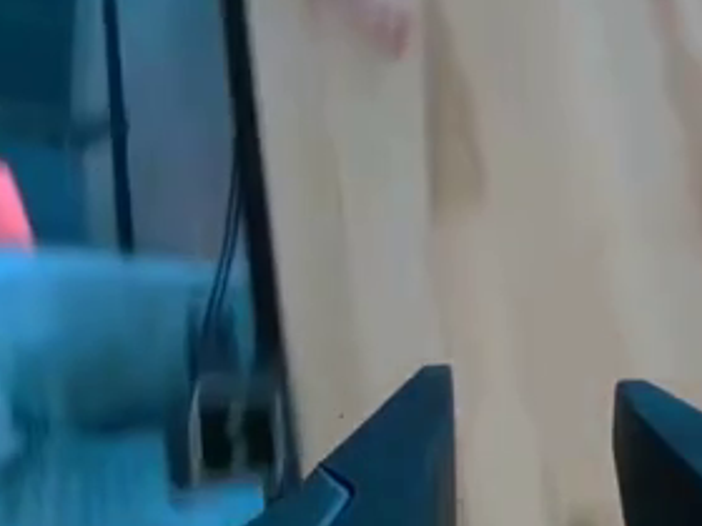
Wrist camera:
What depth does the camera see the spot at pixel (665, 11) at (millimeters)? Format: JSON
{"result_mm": 275}

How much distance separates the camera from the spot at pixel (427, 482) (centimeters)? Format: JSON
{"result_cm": 7.3}

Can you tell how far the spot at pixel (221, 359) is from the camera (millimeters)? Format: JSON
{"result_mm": 394}

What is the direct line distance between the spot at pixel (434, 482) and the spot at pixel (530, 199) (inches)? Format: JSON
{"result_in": 9.7}

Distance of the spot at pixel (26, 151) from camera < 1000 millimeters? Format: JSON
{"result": false}

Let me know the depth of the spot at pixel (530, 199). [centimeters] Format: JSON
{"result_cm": 31.0}

